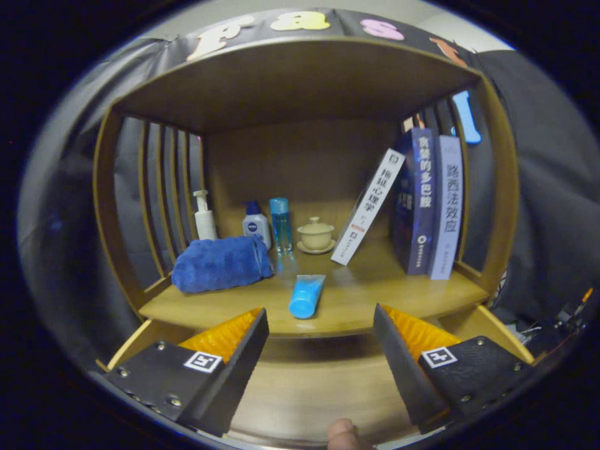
Q1. How far away from the viewer does the lidded tea cup near x=315, y=234 sit?
A) 0.216 m
B) 0.440 m
A1. B

Q2. How far from the camera would you say the white pump bottle near x=204, y=216 is?
A) 0.976 m
B) 1.412 m
C) 0.674 m
D) 0.466 m
A2. D

Q3. Compare the depth of the blue cap near x=253, y=207 and the light blue tube near x=306, y=295. Which is farther?
A) the blue cap
B) the light blue tube
A3. A

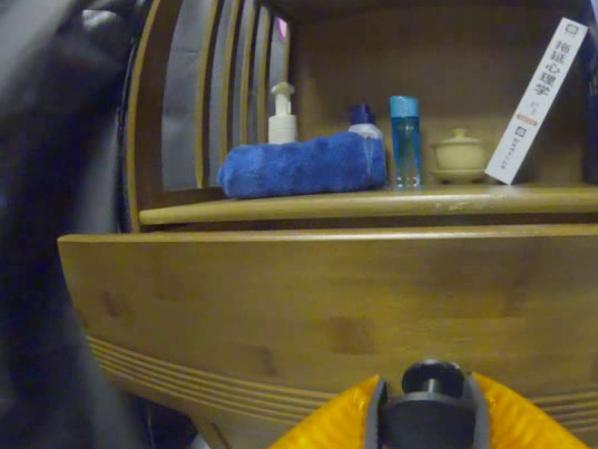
Q4. How far away from the viewer does the countertop near x=442, y=207 sit?
A) 0.652 m
B) 0.385 m
C) 0.228 m
A4. C

Q5. How far from the camera would you say the little tan lidded pot near x=460, y=157 is?
A) 0.461 m
B) 0.278 m
A5. A

Q6. Compare the depth of point x=268, y=98 and point x=137, y=116. Which is farther?
A) point x=268, y=98
B) point x=137, y=116
A6. A

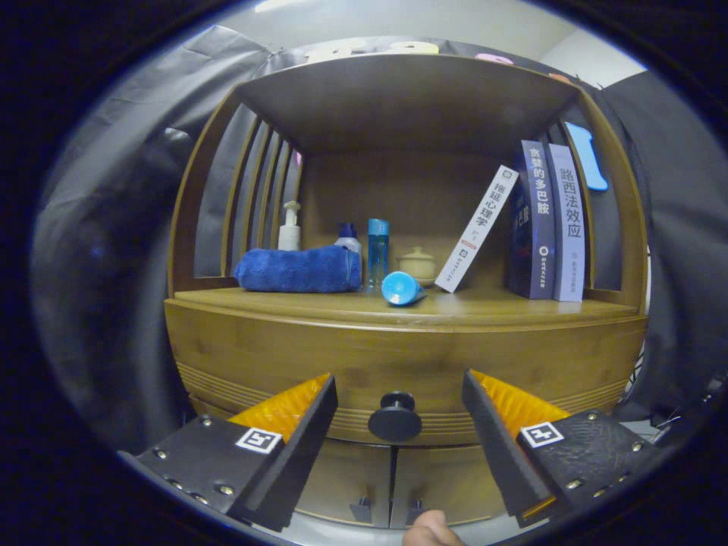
Q7. How far away from the viewer does the rolled blue towel near x=297, y=269 sit?
A) 0.332 m
B) 0.503 m
C) 0.763 m
A7. A

Q8. How far from the camera would you say the tall blue bottle near x=378, y=252 is?
A) 0.943 m
B) 0.262 m
C) 1.790 m
D) 0.497 m
A8. D

Q9. Compare the depth of the pump bottle near x=290, y=227 and point x=563, y=248. Which is farther?
A) point x=563, y=248
B) the pump bottle near x=290, y=227
A9. B

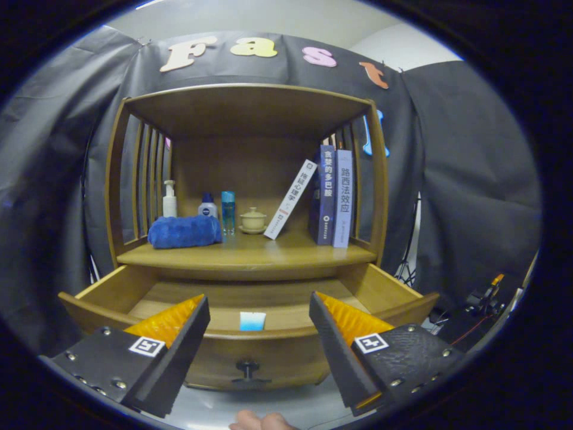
Q10. How far away from the viewer does the small lidded cup near x=253, y=220 sit?
A) 0.168 m
B) 0.597 m
C) 0.317 m
D) 1.126 m
A10. B

Q11. How far from the camera would you say point x=292, y=321 is?
A) 0.325 m
B) 0.708 m
A11. A

Q12. Compare the depth of the open drawer near x=245, y=301 and the leaning book near x=291, y=200. Which is farther?
A) the open drawer
B) the leaning book
A12. B

